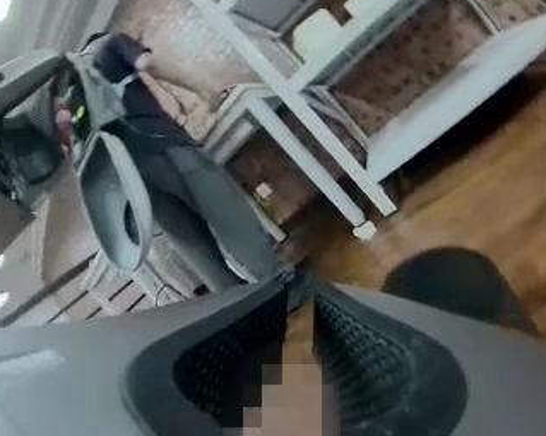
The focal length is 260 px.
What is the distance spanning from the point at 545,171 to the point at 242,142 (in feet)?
3.651

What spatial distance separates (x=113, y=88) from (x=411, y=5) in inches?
55.09

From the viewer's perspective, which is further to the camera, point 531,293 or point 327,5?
point 327,5

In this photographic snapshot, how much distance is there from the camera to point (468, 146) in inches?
28.45

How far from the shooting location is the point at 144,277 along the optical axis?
1.551 meters

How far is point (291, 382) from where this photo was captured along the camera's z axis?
0.587 meters

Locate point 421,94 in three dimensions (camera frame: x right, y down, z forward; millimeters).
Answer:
(759, -610, 1081)

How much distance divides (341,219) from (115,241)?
3.184ft

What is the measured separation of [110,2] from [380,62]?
2.233 m

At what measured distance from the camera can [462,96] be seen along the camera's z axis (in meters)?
0.614

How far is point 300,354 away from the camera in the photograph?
69.1cm

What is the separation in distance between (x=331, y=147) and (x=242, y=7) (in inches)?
26.92

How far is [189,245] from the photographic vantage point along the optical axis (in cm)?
104.9

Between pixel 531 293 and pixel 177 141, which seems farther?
pixel 177 141

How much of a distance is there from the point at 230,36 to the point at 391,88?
85.5cm

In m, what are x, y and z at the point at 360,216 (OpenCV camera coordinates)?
(0.341, 0.000, 0.986)

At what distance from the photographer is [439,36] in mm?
904

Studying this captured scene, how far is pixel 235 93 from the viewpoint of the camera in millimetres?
923

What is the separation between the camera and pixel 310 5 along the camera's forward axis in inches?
42.30

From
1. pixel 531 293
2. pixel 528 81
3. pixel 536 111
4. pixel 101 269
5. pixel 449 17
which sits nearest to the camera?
pixel 531 293

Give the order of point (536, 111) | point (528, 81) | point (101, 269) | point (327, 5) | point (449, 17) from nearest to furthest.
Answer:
point (536, 111)
point (528, 81)
point (449, 17)
point (327, 5)
point (101, 269)

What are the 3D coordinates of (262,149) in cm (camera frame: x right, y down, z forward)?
(-7.0, -43.0, 160.0)

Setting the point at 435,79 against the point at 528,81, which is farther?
the point at 435,79
